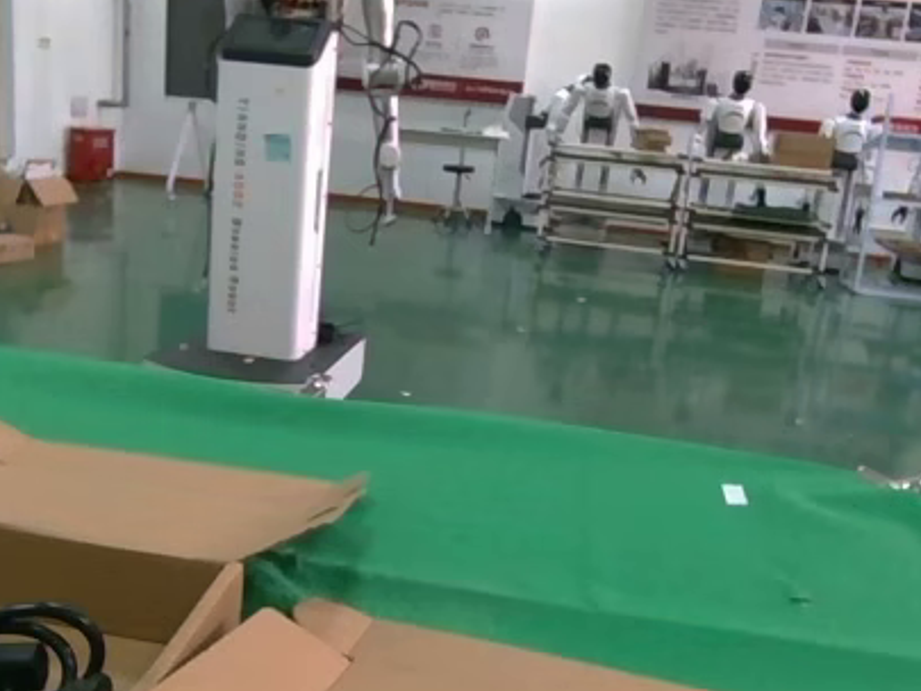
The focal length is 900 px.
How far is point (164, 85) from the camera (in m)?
6.92
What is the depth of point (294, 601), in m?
0.49
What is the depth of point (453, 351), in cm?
384.8
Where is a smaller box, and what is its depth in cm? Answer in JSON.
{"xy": [797, 151], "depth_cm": 569.4}
